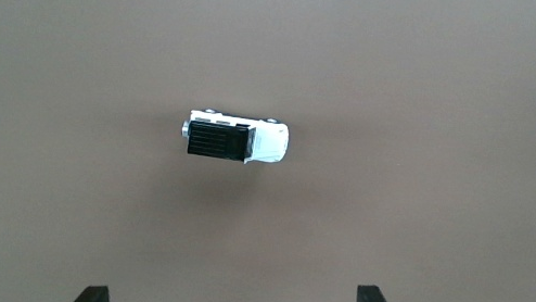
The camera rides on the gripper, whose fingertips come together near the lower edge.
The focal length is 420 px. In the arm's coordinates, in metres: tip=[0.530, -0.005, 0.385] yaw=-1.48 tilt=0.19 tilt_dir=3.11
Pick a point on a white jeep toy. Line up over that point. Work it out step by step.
White jeep toy: pixel (217, 135)
Where the gripper would land: (258, 101)
Gap right in the image ~ -0.044 m
Gap up in the image ~ -0.023 m
Image right, in the arm's axes = (cos(yaw), sin(yaw)) = (cos(-1.48), sin(-1.48)) = (0.091, -0.996)
Image up, in the arm's axes = (-sin(yaw), cos(yaw)) = (0.996, 0.091)
Move = gap right * image right + gap up * image up = -0.044 * (0.091, -0.996) + (-0.023) * (0.996, 0.091) = (-0.027, 0.042) m
Goal = tip + move = (0.530, -0.005) + (-0.027, 0.042) = (0.503, 0.037) m
Distance to move = sqrt((-0.027)**2 + 0.042**2) = 0.050 m
Lined up before moving (within 0.02 m)? 0.050 >= 0.02, so no
